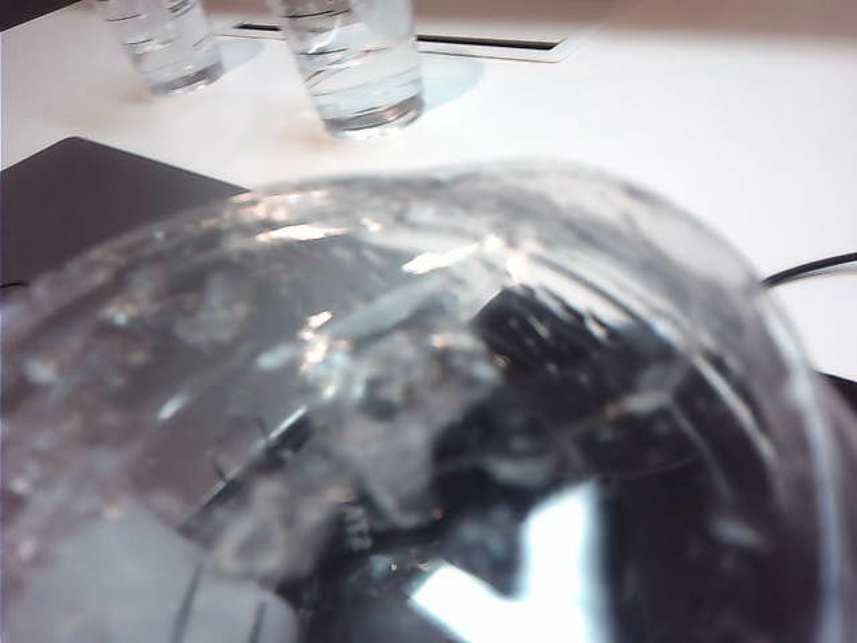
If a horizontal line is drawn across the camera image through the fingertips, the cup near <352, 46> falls above it.
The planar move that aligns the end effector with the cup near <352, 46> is 4.0cm left and 3.7cm up.
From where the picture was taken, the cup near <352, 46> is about 31.9cm away.
